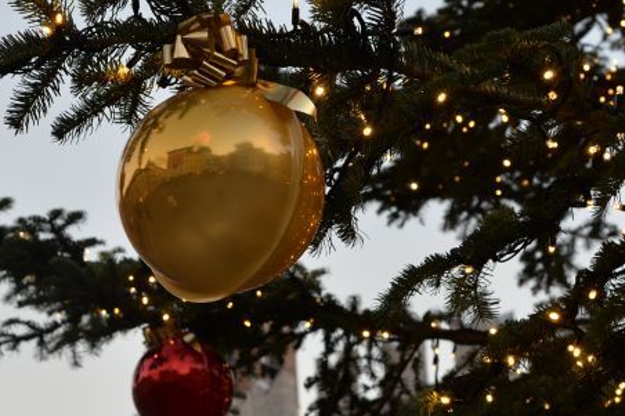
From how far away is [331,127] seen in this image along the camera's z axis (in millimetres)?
3509

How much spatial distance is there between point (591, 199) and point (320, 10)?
3.26ft

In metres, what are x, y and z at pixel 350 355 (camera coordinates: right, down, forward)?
(0.15, 0.59, 6.03)

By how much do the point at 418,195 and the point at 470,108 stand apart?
2975 millimetres

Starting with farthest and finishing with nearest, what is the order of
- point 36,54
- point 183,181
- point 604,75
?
point 604,75, point 36,54, point 183,181

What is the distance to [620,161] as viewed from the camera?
3135mm

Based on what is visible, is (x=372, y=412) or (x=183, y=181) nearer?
(x=183, y=181)

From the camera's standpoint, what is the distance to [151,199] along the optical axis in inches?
102

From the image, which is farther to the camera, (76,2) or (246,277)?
(76,2)

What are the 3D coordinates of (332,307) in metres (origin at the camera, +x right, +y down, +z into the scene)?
(0.07, 0.37, 5.63)

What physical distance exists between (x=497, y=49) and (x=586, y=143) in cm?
31

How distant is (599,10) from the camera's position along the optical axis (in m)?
6.63

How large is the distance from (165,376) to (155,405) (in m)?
0.10

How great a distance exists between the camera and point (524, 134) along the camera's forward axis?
4220 mm

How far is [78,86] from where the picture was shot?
3.29m

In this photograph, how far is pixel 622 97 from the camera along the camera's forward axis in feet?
13.4

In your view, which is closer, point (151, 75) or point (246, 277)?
point (246, 277)

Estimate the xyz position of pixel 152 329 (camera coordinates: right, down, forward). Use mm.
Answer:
(-542, 413, 5121)

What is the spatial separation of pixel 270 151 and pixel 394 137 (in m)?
1.06

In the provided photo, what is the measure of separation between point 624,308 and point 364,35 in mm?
848

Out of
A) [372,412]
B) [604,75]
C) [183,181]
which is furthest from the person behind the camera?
[372,412]

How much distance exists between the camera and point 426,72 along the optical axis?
348 centimetres

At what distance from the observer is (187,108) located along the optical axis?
2622mm
